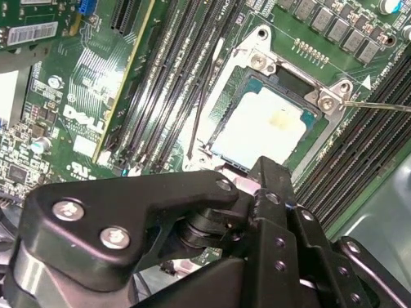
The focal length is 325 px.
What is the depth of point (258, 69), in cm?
18.1
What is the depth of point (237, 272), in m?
0.086
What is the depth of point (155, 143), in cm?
20.9
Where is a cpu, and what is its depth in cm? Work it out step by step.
Location: (268, 122)
Endpoints: (242, 165), (284, 98)
Size in the image = sqrt((284 - 242)**2 + (165 - 98)**2) = 79 px
Real size ~ 4.9 cm
Distance from the camera = focal length * real size / size in the image = 325 * 4.9 / 79 = 20.2 cm
